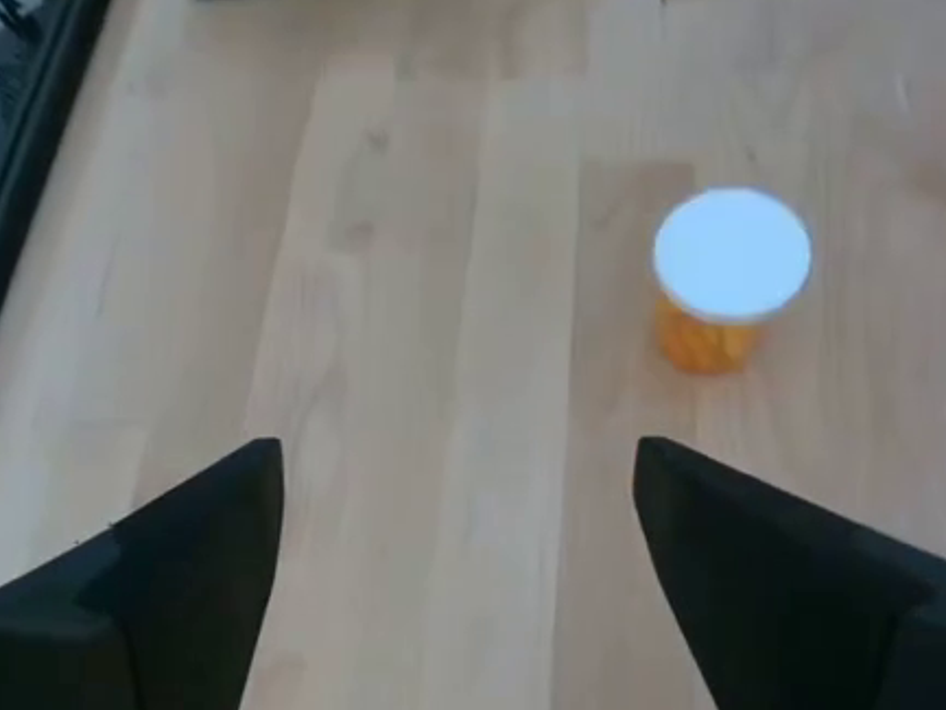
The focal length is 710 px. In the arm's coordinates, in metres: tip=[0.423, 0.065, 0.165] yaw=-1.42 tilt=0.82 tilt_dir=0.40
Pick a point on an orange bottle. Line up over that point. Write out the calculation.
Orange bottle: pixel (724, 280)
Where the gripper would land: (546, 591)
Error right in the image ~ 0.065 m
Error up in the image ~ 0.081 m
Image right, in the arm's axes = (cos(yaw), sin(yaw)) = (cos(-1.42), sin(-1.42)) = (0.150, -0.989)
Image up, in the arm's axes = (-sin(yaw), cos(yaw)) = (0.989, 0.150)
Move = error right * image right + error up * image up = 0.065 * (0.150, -0.989) + 0.081 * (0.989, 0.150) = (0.090, -0.052) m
Target = tip + move = (0.423, 0.065) + (0.090, -0.052) = (0.513, 0.013) m
Length of the move = sqrt(0.090**2 + (-0.052)**2) = 0.104 m
Lined up before moving (within 0.02 m)? 0.104 >= 0.02, so no
